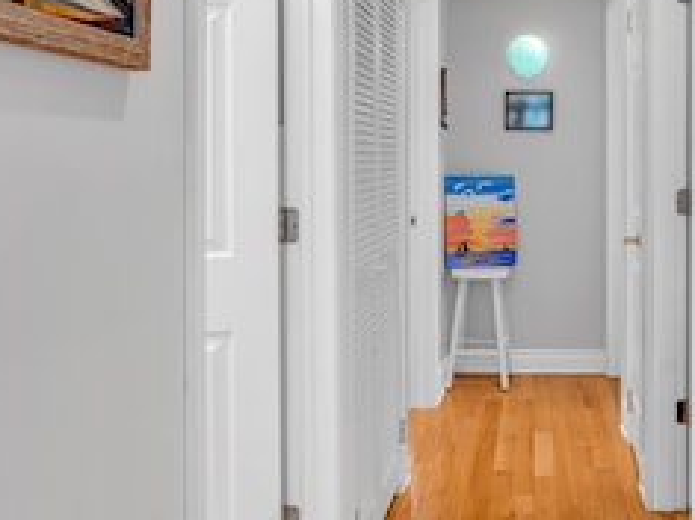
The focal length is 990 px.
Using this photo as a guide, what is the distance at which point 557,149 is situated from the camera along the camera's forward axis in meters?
5.45

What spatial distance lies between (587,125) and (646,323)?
6.86 feet

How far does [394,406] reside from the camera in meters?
3.71

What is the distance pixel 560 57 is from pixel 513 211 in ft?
3.02

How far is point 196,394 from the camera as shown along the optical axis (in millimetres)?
1575

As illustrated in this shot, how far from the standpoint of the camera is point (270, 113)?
2.38 m

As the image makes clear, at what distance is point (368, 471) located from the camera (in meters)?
3.19

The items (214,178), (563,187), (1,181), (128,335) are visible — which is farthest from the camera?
(563,187)

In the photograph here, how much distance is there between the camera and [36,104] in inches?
43.1

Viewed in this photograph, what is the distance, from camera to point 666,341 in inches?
134

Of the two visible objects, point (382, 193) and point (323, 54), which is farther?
point (382, 193)

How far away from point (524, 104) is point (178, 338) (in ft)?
13.9

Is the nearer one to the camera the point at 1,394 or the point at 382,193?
the point at 1,394

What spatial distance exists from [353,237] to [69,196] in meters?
1.62

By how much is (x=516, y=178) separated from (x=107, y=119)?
173 inches

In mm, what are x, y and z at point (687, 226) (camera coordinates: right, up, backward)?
(1181, 114, -3301)

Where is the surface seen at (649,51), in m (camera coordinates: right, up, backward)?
(1.11, 0.76, -3.46)

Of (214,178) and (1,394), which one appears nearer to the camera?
(1,394)

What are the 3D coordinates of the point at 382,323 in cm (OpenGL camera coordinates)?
(13, -21, -337)

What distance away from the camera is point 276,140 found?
7.88 ft

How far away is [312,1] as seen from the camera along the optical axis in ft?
7.94

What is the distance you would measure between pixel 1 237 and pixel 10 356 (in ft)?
0.39

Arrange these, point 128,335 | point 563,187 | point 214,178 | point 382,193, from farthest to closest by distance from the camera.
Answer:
1. point 563,187
2. point 382,193
3. point 214,178
4. point 128,335
